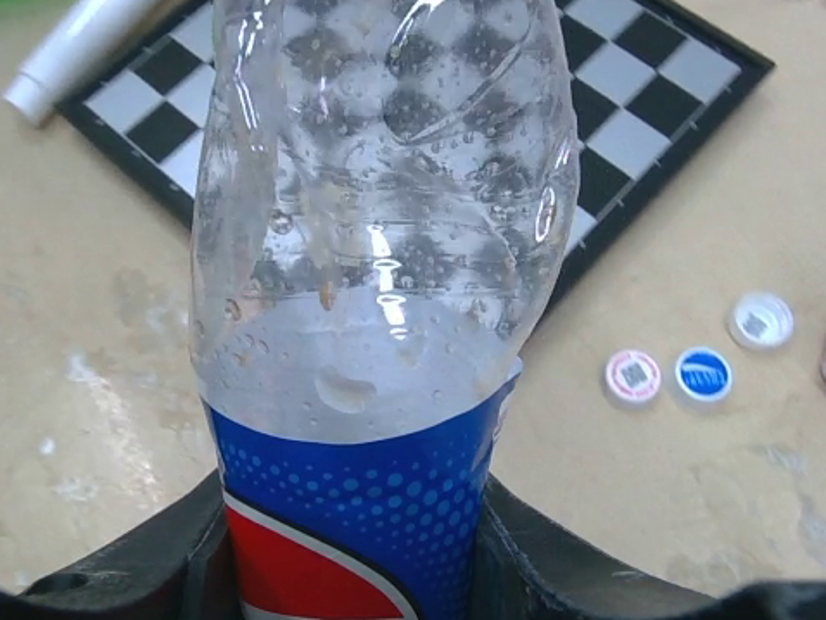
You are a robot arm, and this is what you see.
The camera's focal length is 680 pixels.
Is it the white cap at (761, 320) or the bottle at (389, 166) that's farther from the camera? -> The white cap is farther.
